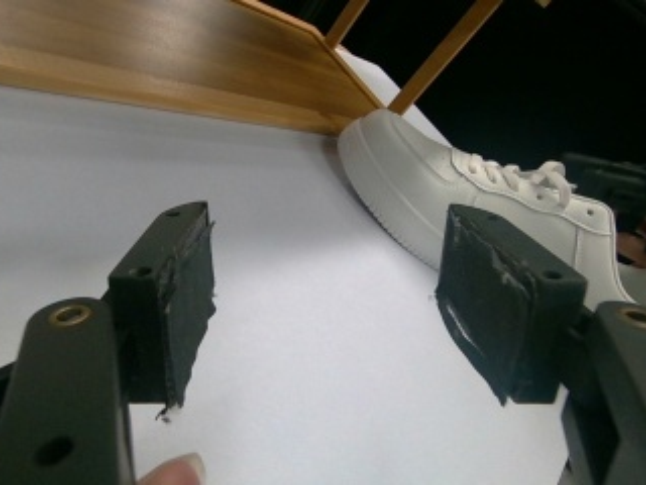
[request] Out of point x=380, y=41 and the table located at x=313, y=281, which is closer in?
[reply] table located at x=313, y=281
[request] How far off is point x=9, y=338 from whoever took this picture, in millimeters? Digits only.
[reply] 131
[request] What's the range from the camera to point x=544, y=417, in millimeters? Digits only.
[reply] 304
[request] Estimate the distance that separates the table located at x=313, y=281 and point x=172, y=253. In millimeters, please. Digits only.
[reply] 165
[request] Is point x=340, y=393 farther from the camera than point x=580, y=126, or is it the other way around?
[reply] point x=580, y=126
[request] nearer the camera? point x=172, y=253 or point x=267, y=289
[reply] point x=172, y=253
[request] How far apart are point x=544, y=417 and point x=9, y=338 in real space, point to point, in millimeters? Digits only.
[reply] 315
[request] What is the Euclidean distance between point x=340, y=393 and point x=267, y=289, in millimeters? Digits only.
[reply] 60
